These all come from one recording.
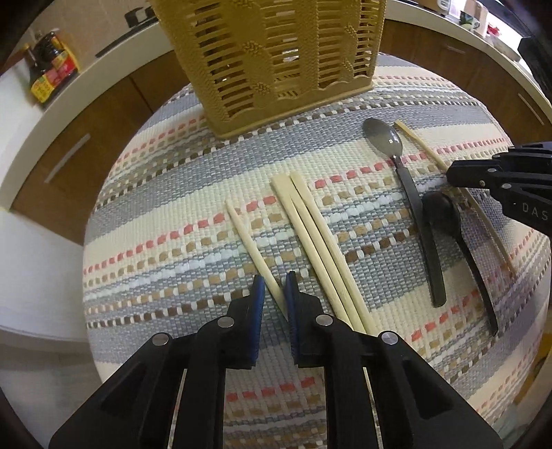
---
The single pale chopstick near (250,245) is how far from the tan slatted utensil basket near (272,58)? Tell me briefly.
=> About 138 mm, straight-line.
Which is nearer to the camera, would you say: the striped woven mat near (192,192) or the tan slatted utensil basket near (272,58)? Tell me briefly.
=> Pretty sure it's the tan slatted utensil basket.
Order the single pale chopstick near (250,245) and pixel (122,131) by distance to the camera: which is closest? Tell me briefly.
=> The single pale chopstick near (250,245) is in front.
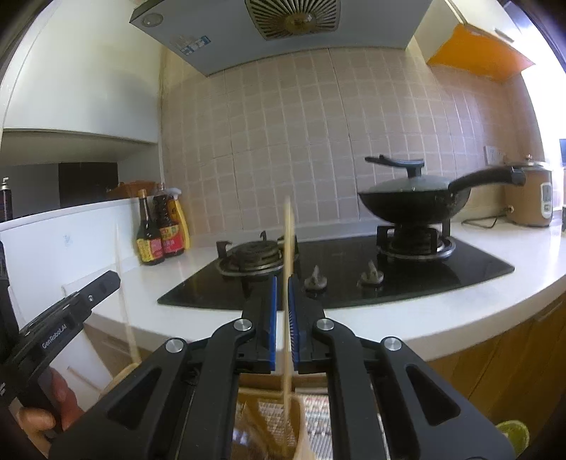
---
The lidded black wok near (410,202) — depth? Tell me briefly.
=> 375 mm or so.
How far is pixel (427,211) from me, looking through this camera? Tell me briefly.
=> The depth is 369 mm.
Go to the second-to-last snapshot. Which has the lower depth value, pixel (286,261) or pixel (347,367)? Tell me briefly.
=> Pixel (347,367) is closer.
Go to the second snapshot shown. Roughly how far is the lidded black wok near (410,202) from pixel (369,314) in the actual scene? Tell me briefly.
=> Roughly 241 mm.
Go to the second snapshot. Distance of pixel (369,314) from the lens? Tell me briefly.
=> It's 272 mm away.
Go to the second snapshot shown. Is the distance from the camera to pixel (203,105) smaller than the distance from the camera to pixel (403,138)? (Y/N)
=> N
